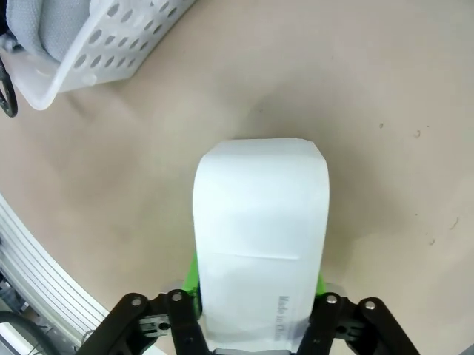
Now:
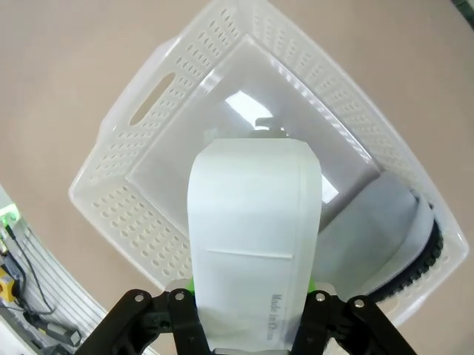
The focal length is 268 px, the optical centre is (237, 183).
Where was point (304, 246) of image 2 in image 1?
moved
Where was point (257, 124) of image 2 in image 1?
out of view
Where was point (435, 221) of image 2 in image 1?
out of view
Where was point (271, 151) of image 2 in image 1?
moved
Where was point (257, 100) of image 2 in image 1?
out of view
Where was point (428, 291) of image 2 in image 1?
out of view
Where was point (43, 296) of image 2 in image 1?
out of view
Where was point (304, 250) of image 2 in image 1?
moved
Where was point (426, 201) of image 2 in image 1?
out of view
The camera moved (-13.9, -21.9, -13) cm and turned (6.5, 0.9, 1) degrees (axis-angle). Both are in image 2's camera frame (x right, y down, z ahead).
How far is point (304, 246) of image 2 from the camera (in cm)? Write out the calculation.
Match in image 1: it moved, so can't triangulate
Estimated depth ≈ 8.7 cm
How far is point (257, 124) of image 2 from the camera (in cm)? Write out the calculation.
Match in image 1: out of view, so can't triangulate
Estimated depth ≈ 24.1 cm
